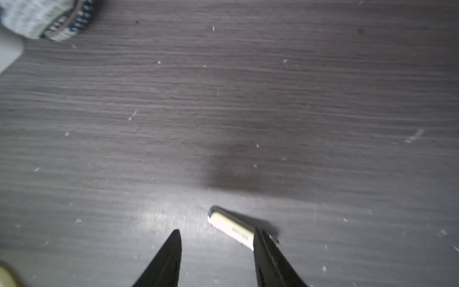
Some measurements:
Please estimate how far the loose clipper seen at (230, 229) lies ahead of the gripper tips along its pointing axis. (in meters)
0.022
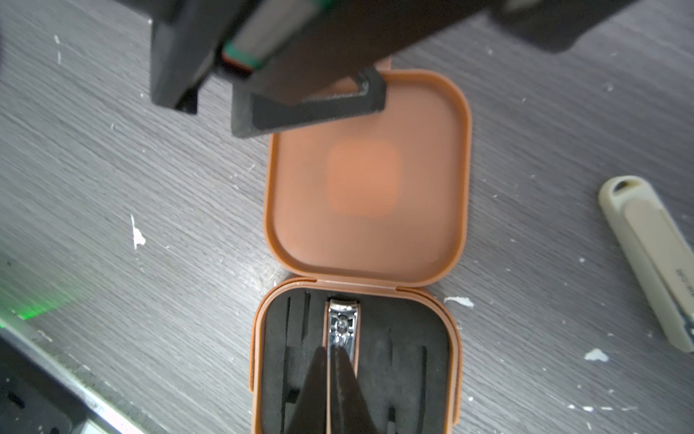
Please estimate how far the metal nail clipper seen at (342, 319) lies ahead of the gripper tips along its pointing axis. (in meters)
0.032
